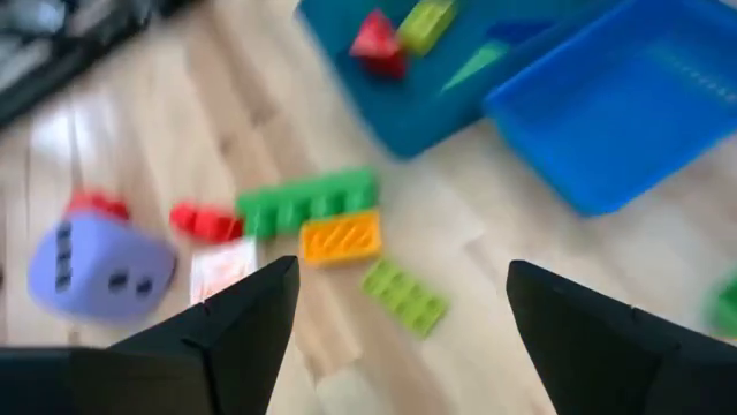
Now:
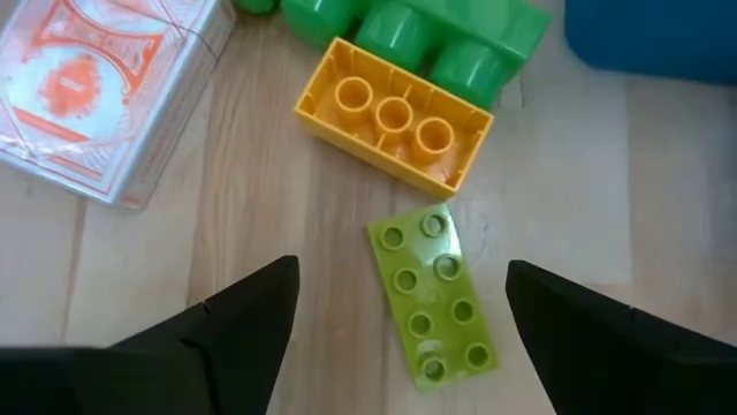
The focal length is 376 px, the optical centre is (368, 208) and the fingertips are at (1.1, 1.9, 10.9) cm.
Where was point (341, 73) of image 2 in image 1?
[313, 234]
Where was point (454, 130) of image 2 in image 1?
[367, 224]
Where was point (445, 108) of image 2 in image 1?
[357, 219]
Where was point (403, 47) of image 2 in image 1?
[328, 209]
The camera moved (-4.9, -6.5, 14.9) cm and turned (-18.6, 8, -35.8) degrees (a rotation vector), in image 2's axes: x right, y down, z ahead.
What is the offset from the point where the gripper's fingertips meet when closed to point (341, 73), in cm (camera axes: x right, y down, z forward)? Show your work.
Same point in image 1: (313, 234)
Lens distortion: small
Corrected for the turn = (313, 234) rotated by (18.6, -8, 35.8) degrees = (291, 59)
Disparity in x = 291 - 341 = -50 px
Pixels from centre = 291 - 368 = -77 px
Depth = (focal length * move right - pixels from centre * move ahead) / disparity = (376 * (-4.9) - (-77) * 14.9) / (-50) = (-1842.4 - (-1147.3)) / (-50) = -695.1 / (-50) = 13.9 cm
Right of the camera = (x - centre x) * depth / focal length = (341 - 368) * 13.9 / 376 = -1.0 cm
Down from the camera = (y - centre y) * depth / focal length = (73 - 208) * 13.9 / 376 = -5.0 cm
Offset = (right, down, depth) - fingertips = (-1.0, -5.0, 13.9) - (1.1, 1.9, 10.9) = (-2.1, -6.9, 3.0) cm
Between the fingers? no
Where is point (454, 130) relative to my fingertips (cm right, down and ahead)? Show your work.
Same point in image 1: (367, 224)
Lens distortion: small
Corrected for the turn = (367, 224) rotated by (18.6, -8, 35.8) degrees = (345, 86)
Disparity in x = 345 - 454 = -109 px
Pixels from centre = 345 - 368 = -23 px
Depth = (focal length * move right - pixels from centre * move ahead) / disparity = (376 * (-4.9) - (-23) * 14.9) / (-109) = (-1842.4 - (-342.7)) / (-109) = -1499.7 / (-109) = 13.8 cm
Right of the camera = (x - centre x) * depth / focal length = (454 - 368) * 13.8 / 376 = 3.2 cm
Down from the camera = (y - centre y) * depth / focal length = (130 - 208) * 13.8 / 376 = -2.9 cm
Offset = (right, down, depth) - fingertips = (3.2, -2.9, 13.8) - (1.1, 1.9, 10.9) = (2.1, -4.8, 2.9) cm
Between the fingers? no
